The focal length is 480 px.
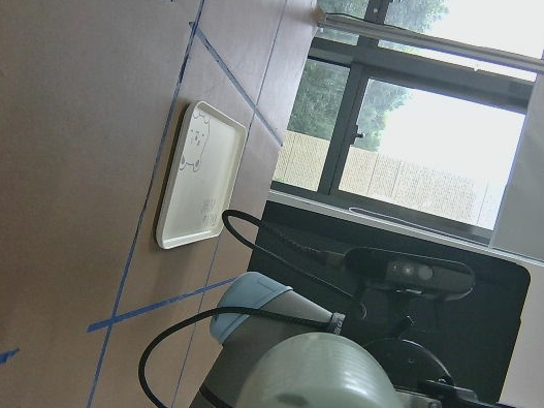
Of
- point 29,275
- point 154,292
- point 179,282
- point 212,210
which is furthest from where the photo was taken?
point 212,210

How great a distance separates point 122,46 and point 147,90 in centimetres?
7.6

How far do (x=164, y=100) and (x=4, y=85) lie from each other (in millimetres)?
264

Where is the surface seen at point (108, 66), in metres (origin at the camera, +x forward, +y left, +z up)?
(0.472, 0.157, 0.132)

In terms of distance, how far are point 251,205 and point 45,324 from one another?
0.782 metres

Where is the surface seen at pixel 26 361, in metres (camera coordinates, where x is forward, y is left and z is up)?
(0.461, 0.235, -0.150)

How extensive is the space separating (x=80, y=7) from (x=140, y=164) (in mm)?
213

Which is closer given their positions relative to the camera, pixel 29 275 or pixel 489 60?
pixel 29 275

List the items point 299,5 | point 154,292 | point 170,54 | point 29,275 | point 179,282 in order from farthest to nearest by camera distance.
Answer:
point 299,5 > point 179,282 > point 154,292 > point 170,54 > point 29,275

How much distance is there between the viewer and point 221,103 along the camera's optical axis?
2.653ft

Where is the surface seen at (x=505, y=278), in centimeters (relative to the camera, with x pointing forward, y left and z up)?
(209.1, -103.4, -32.9)

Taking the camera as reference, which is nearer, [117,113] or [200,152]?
[117,113]

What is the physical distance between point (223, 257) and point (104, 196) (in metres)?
0.584

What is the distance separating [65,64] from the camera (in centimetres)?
41.3

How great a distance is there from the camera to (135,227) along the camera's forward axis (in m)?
0.619

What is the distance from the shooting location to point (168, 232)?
72.9 cm

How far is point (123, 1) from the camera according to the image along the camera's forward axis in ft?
1.536

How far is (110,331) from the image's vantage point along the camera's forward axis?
24.57 inches

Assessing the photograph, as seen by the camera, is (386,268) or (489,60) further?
(489,60)

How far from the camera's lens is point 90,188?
495mm

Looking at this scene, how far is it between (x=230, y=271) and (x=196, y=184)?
0.443 meters

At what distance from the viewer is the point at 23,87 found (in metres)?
0.372

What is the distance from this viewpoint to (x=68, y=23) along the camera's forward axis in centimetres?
40.3
